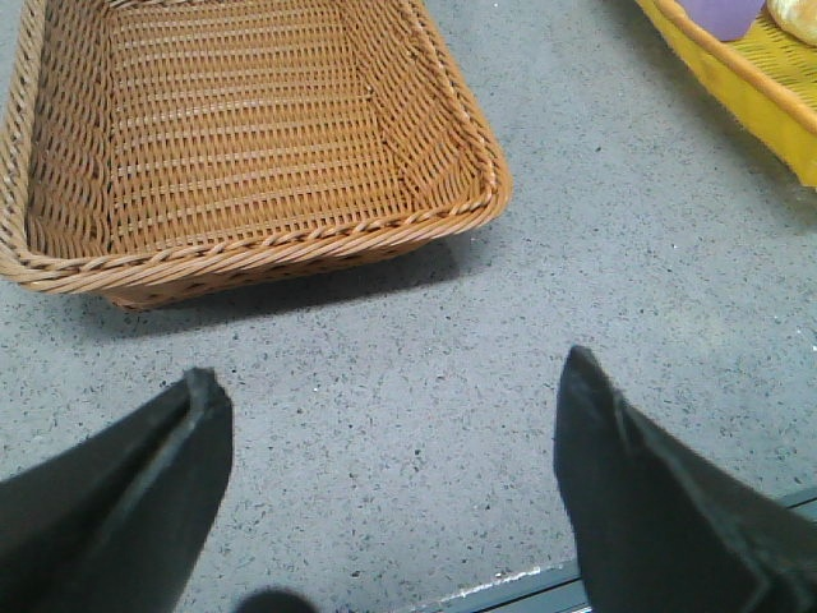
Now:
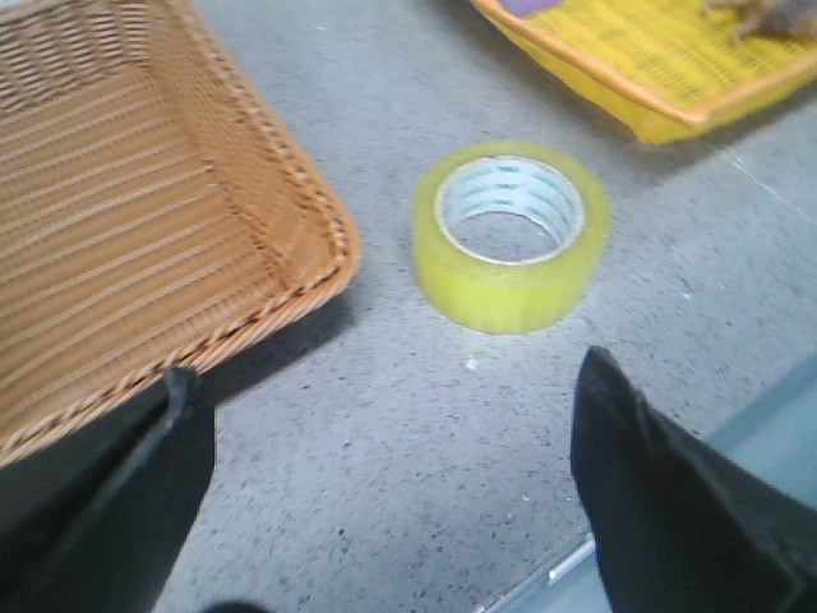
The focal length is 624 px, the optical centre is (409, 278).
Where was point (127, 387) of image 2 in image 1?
[269, 247]
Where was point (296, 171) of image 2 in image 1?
[462, 109]
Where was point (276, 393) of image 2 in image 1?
[382, 312]
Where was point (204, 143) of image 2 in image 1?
[370, 73]
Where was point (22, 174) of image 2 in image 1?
[198, 55]
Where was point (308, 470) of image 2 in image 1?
[397, 389]
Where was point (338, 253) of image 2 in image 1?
[488, 190]
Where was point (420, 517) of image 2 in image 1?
[496, 466]
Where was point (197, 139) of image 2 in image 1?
[363, 69]
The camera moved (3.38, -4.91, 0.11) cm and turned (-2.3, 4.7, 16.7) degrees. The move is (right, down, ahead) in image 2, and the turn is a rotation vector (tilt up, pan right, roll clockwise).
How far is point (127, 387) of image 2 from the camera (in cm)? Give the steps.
Match in image 1: (269, 247)
Lens distortion: small
With the camera's turn undone = (269, 247) rotated by (2.3, -4.7, -16.7) degrees = (208, 271)
Shift in y = 271 - 387 = -116 px
Pixels from centre = 271 - 278 = -7 px
Depth = (focal length * move down - pixels from centre * move ahead) / shift = (624 * (-4.91) - (-7) * 0.11) / (-116) = (-3063.84 - (-0.77)) / (-116) = -3063.07 / (-116) = 26.4 cm
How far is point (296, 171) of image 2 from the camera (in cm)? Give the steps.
Match in image 1: (462, 109)
Lens distortion: small
With the camera's turn undone = (462, 109) rotated by (2.3, -4.7, -16.7) degrees = (357, 81)
Shift in y = 81 - 171 = -90 px
Pixels from centre = 81 - 278 = -197 px
Depth = (focal length * move down - pixels from centre * move ahead) / shift = (624 * (-4.91) - (-197) * 0.11) / (-90) = (-3063.84 - (-21.67)) / (-90) = -3042.17 / (-90) = 33.8 cm
